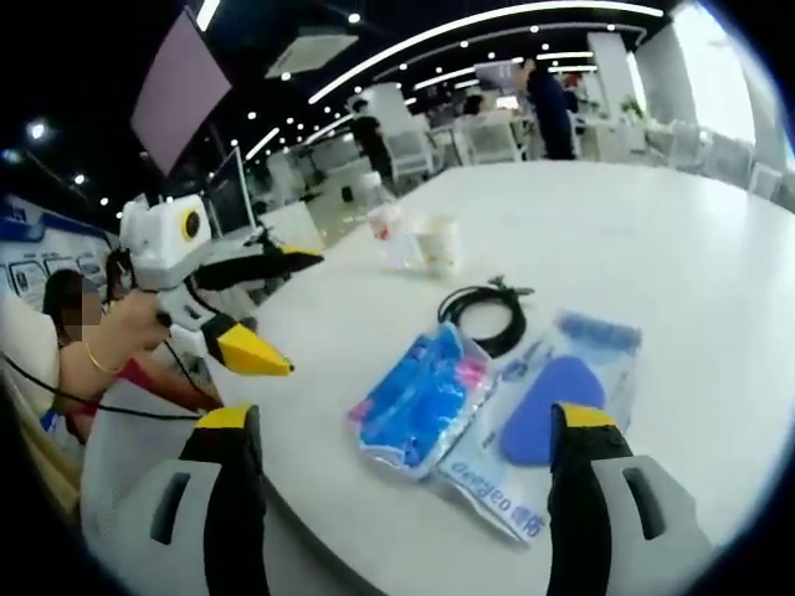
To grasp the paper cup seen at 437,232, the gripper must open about 0.06 metres.
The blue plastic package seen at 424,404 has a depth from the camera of 0.22 metres.
